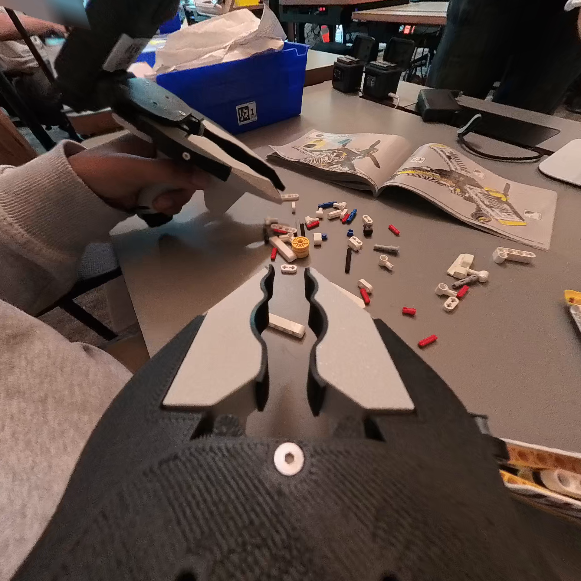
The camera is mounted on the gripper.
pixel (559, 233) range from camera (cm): 25.8
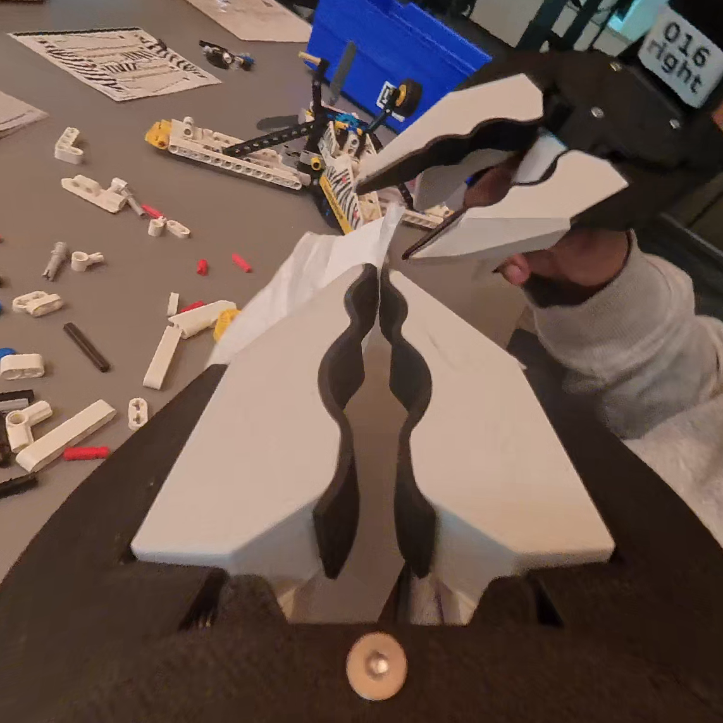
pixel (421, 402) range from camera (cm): 9.7
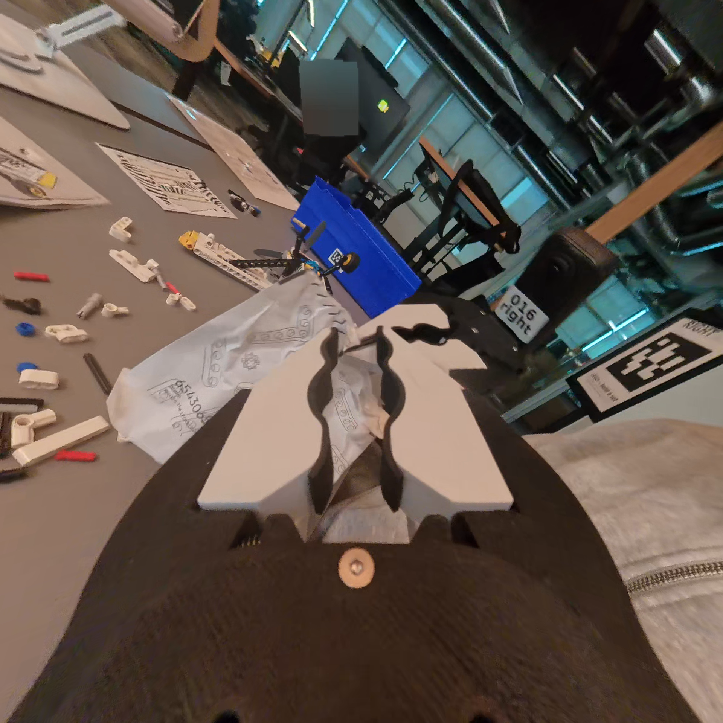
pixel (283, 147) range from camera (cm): 222.3
